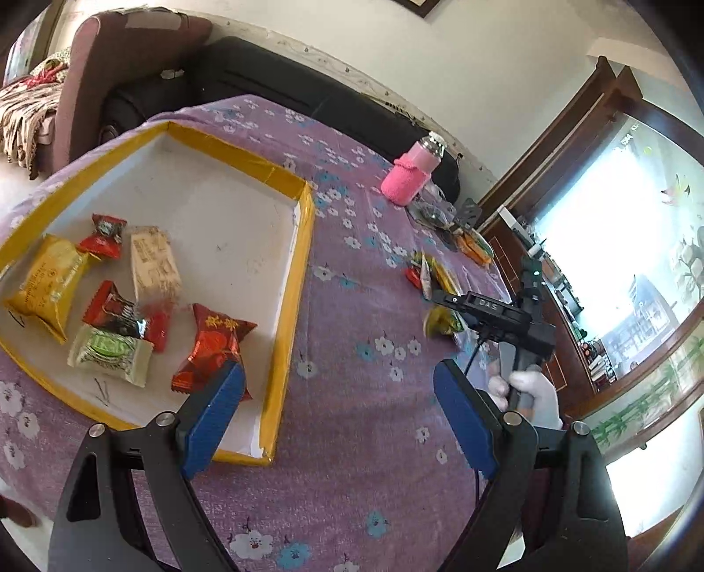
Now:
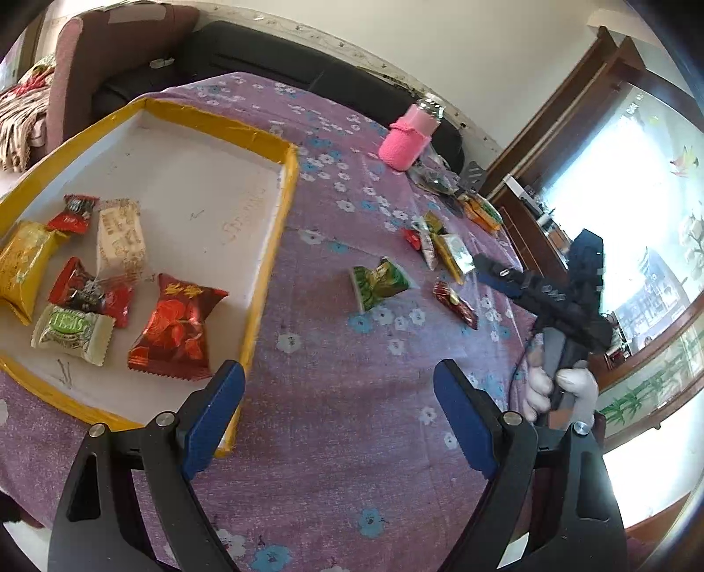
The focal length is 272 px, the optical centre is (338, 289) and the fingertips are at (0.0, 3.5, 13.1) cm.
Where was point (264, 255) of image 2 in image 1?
[285, 289]
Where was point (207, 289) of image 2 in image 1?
[242, 322]
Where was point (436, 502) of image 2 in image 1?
[430, 508]
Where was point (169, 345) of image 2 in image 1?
[210, 370]
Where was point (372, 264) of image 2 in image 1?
[375, 299]
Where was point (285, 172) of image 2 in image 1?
[301, 209]
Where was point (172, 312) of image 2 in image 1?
[215, 343]
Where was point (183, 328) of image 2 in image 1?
[225, 356]
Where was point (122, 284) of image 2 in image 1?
[159, 312]
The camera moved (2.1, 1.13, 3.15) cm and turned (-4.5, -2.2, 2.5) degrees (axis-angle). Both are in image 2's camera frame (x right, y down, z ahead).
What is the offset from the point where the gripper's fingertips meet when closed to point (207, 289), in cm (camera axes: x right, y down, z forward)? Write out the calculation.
In image 1: (242, 322)
Lens distortion: too large to triangulate
Estimated depth ≈ 15.2 cm
Right of the camera ≈ -8.0 cm
Down from the camera ≈ 0.0 cm
Offset = (right, down, depth) − fingertips = (-8.0, 0.0, 15.2) − (0.0, 3.5, 13.1) = (-8.0, -3.5, 2.1) cm
Between the fingers? no
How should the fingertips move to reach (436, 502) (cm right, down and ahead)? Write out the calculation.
In image 1: (430, 508)
Lens distortion: too large to triangulate
Estimated depth ≈ 16.0 cm
Right of the camera ≈ 8.0 cm
Down from the camera ≈ 17.4 cm
Offset = (right, down, depth) − fingertips = (8.0, 17.4, 16.0) − (0.0, 3.5, 13.1) = (8.0, 13.9, 2.9) cm
Between the fingers? no
